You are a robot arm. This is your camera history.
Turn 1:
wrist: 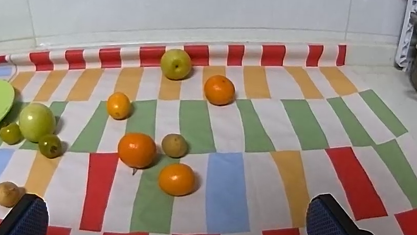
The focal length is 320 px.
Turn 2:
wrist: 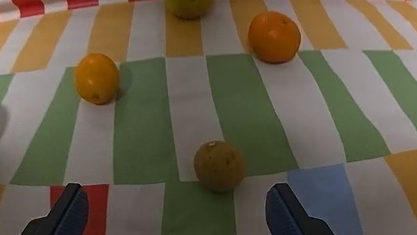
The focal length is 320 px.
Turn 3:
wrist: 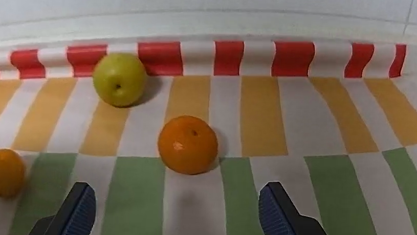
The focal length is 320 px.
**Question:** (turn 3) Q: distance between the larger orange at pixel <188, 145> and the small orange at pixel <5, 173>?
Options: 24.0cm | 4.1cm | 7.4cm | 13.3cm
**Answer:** 13.3cm

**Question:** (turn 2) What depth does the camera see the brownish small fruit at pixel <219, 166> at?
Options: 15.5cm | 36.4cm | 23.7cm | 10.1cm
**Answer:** 15.5cm

